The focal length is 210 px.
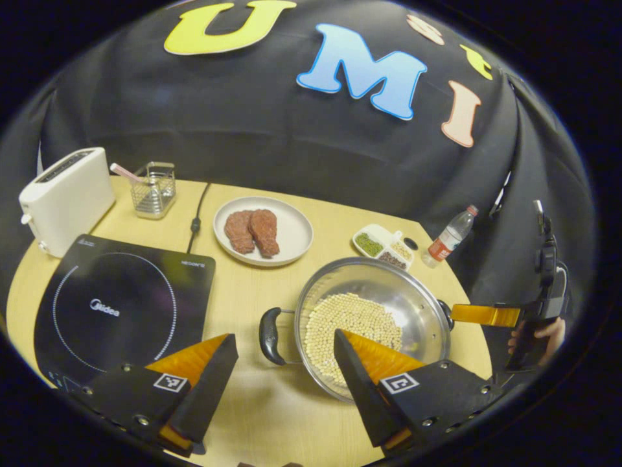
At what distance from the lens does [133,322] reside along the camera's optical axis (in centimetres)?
16.1

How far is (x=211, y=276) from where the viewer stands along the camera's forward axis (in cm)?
27.3

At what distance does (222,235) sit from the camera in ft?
1.331

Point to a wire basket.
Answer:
(154,187)

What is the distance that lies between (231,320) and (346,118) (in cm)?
63.5

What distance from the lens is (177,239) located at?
0.363 metres

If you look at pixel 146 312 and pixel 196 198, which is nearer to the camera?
pixel 146 312

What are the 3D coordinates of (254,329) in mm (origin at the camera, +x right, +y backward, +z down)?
(-83, -280, 168)

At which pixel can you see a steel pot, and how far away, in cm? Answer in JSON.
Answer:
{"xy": [385, 285], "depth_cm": 38.4}

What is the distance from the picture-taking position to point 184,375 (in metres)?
0.070

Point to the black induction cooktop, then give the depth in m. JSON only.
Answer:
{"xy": [122, 305], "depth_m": 0.170}

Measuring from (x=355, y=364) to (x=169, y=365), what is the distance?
113 mm

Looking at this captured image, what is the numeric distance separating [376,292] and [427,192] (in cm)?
61.0

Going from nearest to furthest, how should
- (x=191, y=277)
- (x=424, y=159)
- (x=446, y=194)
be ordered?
1. (x=191, y=277)
2. (x=424, y=159)
3. (x=446, y=194)

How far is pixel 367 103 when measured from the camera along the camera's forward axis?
48.7 cm

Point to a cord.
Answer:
[195,221]

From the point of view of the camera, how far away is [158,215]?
37.5 centimetres

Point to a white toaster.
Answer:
(67,198)

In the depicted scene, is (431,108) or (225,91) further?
(431,108)

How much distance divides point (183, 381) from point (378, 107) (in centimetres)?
73.0

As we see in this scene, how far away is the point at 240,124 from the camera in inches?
18.88

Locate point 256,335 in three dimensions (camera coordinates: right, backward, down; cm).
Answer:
(-7.8, -27.3, 17.6)
